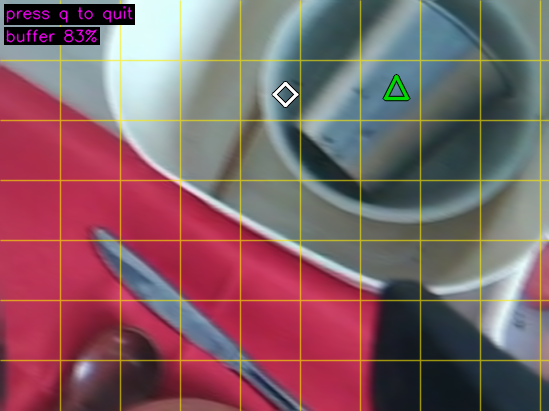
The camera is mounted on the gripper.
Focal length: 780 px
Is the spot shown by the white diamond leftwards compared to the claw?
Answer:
no
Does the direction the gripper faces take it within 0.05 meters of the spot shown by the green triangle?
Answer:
no
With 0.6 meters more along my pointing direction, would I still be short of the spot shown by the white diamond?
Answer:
no
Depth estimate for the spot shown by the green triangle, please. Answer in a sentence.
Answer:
From the lens, the spot shown by the green triangle is about 0.348 meters away.
